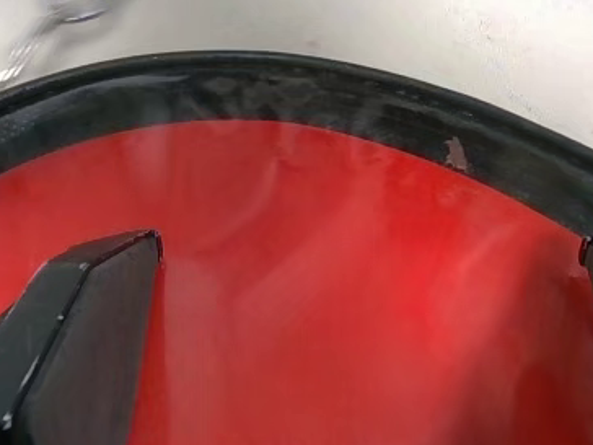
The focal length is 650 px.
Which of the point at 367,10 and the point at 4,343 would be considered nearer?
the point at 4,343

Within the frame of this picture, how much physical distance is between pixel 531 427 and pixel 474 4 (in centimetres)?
10.2

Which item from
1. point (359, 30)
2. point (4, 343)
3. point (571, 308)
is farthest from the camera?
point (359, 30)

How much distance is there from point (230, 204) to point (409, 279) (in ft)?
0.115

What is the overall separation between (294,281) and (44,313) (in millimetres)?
49

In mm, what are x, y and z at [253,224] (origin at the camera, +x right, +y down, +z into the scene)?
(-8, 0, 117)

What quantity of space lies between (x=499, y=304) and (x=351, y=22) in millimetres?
80

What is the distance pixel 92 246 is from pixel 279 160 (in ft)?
0.126

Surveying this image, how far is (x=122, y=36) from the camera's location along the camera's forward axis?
0.156m

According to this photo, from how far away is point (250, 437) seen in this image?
0.098 meters

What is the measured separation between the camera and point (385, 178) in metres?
0.118

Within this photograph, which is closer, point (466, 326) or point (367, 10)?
point (466, 326)

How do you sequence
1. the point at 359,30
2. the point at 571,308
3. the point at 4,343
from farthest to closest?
the point at 359,30
the point at 571,308
the point at 4,343

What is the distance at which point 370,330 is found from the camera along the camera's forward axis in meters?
0.105

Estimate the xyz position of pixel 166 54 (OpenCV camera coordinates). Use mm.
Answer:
(-26, -34, 131)

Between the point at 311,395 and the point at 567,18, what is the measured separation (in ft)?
0.356

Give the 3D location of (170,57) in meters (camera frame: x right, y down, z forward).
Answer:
(-0.025, -0.033, 0.130)

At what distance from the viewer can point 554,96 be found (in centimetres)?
13.6

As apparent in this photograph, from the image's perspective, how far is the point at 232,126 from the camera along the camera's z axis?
125 millimetres

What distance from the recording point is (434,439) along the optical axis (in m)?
0.096

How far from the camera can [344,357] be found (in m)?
0.103

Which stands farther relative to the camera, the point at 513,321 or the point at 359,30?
the point at 359,30

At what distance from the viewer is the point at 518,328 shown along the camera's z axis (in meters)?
0.102
